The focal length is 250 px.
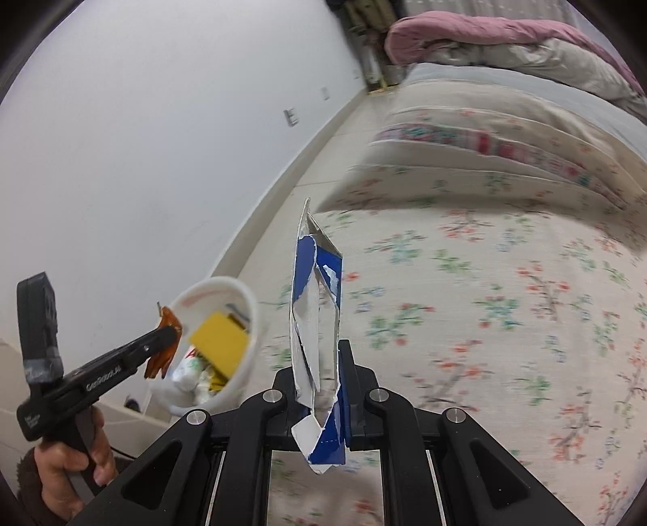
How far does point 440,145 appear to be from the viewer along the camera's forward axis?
0.698 ft

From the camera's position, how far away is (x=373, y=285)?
23.5 centimetres

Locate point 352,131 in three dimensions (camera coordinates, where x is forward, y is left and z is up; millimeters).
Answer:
(1331, -170, 950)

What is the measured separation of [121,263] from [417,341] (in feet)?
2.03

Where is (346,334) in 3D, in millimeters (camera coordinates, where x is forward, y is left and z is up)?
(214, -19, -43)

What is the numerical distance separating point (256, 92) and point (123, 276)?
83.6 centimetres

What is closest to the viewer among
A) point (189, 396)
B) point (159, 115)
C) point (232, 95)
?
point (189, 396)

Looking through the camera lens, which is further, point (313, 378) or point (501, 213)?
point (501, 213)

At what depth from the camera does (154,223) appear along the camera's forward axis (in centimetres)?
51.6

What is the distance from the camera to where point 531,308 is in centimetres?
15.9

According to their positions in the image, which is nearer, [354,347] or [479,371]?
[479,371]

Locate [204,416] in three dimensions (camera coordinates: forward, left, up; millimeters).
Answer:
(60, 36, -39)

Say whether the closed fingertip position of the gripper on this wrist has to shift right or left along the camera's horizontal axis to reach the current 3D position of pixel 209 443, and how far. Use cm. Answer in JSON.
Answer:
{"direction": "left", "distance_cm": 3.4}

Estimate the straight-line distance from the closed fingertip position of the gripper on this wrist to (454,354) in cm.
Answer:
10.9

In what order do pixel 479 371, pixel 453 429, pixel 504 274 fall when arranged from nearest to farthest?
pixel 453 429 < pixel 479 371 < pixel 504 274

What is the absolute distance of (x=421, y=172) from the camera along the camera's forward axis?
9.37 inches

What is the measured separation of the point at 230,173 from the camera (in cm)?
72.4

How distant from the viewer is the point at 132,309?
1.558 feet

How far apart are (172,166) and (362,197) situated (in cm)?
56.6

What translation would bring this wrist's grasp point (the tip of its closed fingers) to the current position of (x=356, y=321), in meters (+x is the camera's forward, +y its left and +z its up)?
(0.089, -0.026, 0.004)

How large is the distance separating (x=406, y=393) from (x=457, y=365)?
4.4cm

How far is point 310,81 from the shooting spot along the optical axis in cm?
108.1

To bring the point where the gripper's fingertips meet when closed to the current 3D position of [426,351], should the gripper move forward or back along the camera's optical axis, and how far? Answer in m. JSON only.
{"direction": "forward", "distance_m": 0.052}

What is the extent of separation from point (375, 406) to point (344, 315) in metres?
0.16

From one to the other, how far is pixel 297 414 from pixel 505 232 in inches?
10.28

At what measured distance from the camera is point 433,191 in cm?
24.7
